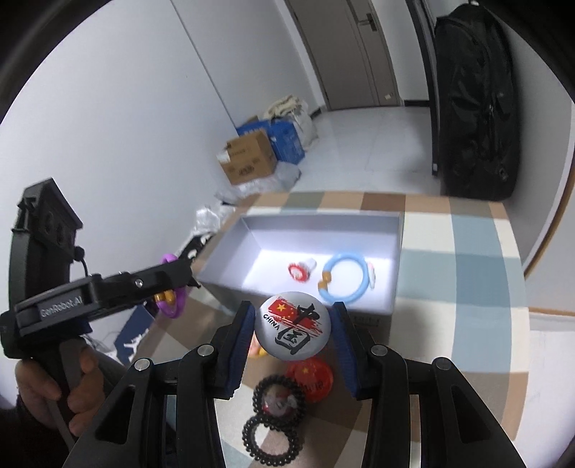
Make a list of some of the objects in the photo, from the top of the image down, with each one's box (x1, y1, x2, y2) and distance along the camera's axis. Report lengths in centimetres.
- blue cardboard box: [236, 120, 305, 165], 120.0 cm
- brown cardboard box: [218, 130, 277, 185], 105.0 cm
- white plastic bag: [215, 161, 301, 204], 114.9 cm
- white plastic bag: [192, 205, 235, 237], 105.7 cm
- white open box: [197, 212, 402, 327], 27.6 cm
- blue ring toy: [318, 253, 369, 304], 19.8 cm
- red and white toy: [288, 258, 317, 283], 22.9 cm
- blue cardboard box: [114, 305, 154, 366], 66.0 cm
- red round badge: [285, 357, 334, 403], 15.9 cm
- black beaded bracelet: [253, 375, 306, 427], 13.3 cm

